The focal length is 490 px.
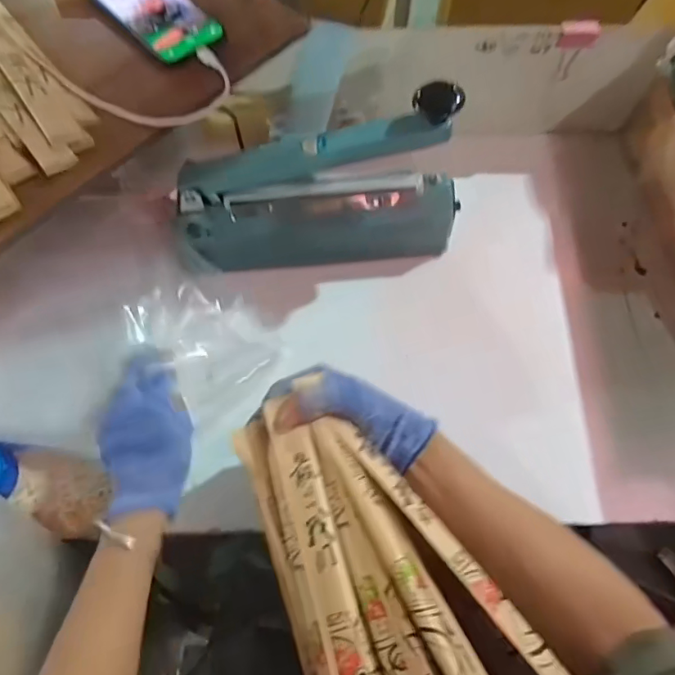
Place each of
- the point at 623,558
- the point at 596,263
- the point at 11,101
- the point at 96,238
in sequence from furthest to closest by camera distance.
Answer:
the point at 623,558, the point at 596,263, the point at 96,238, the point at 11,101

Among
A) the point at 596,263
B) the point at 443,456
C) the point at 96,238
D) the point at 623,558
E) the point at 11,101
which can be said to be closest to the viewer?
the point at 443,456

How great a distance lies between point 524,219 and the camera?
625 millimetres

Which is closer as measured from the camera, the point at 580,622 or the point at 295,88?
the point at 580,622

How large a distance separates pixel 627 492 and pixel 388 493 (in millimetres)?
298

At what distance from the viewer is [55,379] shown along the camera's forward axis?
497mm

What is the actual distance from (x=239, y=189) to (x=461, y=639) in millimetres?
433

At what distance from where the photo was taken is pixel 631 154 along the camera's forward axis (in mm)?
657

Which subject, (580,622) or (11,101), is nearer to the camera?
(580,622)

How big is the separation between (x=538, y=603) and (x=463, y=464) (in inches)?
3.80

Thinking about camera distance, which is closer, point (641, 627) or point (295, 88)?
point (641, 627)

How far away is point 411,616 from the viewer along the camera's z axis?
29.3 centimetres

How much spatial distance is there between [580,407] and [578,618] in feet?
0.84

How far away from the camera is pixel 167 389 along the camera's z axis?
0.43 metres

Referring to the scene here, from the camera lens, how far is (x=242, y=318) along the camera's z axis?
527 mm

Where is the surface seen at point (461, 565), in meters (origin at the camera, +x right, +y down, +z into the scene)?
(0.076, 0.141, 0.309)

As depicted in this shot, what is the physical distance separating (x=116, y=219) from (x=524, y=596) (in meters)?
0.54

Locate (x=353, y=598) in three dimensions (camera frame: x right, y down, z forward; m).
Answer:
(0.010, 0.159, 0.303)

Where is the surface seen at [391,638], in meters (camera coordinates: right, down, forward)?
(0.031, 0.173, 0.288)

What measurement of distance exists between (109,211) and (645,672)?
61.3cm

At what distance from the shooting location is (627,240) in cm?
61.3

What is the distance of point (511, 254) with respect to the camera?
2.019 ft

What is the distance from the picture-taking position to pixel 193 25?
517mm
